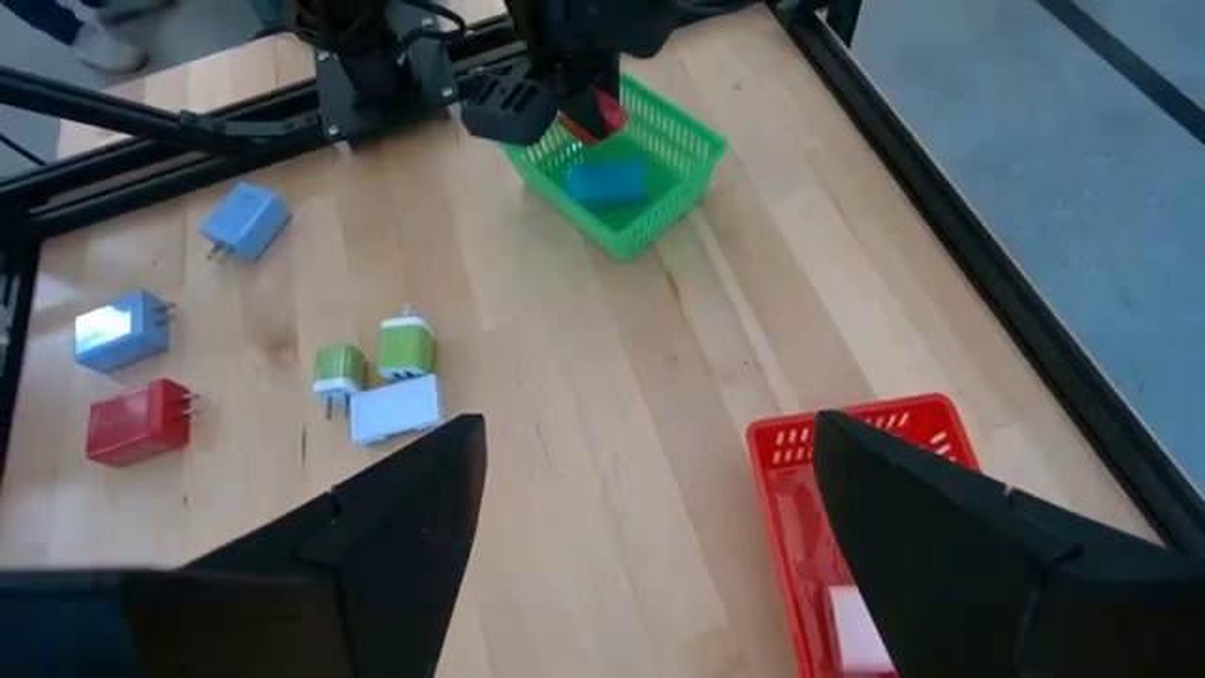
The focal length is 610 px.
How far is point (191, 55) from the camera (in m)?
2.03
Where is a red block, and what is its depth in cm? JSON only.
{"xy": [140, 420], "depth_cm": 42.7}
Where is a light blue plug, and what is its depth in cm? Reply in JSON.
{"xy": [249, 217], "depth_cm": 50.2}
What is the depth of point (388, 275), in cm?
49.1
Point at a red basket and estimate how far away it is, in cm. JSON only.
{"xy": [917, 417], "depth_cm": 34.2}
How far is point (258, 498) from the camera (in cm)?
42.1
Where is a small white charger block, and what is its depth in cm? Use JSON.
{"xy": [396, 411], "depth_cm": 42.0}
